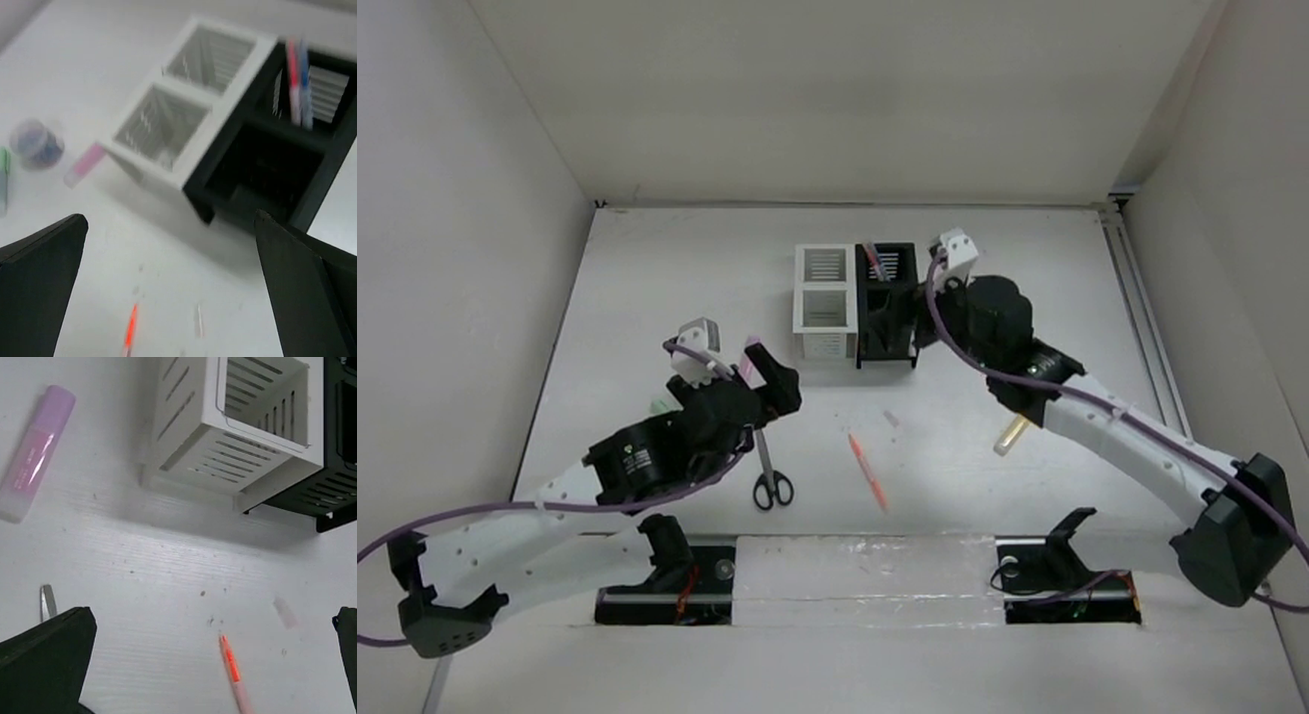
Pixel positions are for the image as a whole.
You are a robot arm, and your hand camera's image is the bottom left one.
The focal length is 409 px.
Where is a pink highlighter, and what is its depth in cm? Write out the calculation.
Position in the image: (30, 453)
Edges: (4, 519), (63, 387)
Apparent span = √((63 - 4)² + (519 - 387)²) = 145 px
Physical span ≈ 12.2 cm
Distance = focal length × physical span / apparent span = 409 × 12.2 / 145 = 34.4 cm
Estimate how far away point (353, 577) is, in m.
0.492
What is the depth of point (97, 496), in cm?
35.7
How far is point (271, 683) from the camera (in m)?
0.409
